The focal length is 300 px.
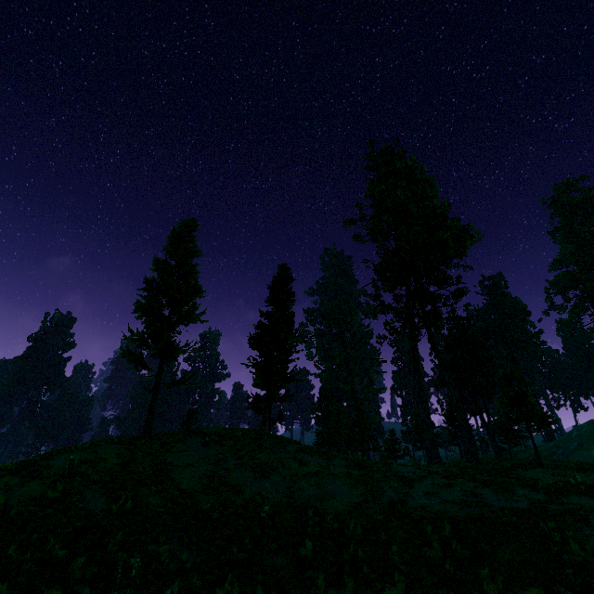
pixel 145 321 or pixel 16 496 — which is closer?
pixel 16 496

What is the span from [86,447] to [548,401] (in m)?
96.0

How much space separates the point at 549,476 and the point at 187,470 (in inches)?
743

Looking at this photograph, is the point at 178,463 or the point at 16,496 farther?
the point at 178,463

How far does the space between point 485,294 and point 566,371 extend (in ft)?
105

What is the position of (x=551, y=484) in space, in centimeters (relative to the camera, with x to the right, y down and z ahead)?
(1229, 902, 1433)

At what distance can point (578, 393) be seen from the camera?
71.1 m

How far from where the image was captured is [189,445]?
51.7 feet

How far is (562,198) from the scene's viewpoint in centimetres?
5891

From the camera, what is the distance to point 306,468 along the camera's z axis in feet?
53.0

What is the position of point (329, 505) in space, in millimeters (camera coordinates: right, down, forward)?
(1365, 8885, 12664)

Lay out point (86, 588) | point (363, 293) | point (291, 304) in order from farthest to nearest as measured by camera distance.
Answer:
point (363, 293) > point (291, 304) > point (86, 588)

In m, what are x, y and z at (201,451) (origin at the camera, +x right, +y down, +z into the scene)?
(-4.93, 8.01, 15.39)

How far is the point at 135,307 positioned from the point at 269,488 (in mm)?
13389

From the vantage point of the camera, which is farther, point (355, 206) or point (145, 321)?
point (355, 206)

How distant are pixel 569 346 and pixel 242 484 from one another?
303 ft

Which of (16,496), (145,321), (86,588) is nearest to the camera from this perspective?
(86,588)

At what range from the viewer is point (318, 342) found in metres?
73.6

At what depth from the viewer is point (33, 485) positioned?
10602 mm

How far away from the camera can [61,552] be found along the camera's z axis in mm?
6891

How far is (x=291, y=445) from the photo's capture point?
19031 mm

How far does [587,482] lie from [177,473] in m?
19.6

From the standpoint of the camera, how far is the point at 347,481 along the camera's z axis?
1504cm
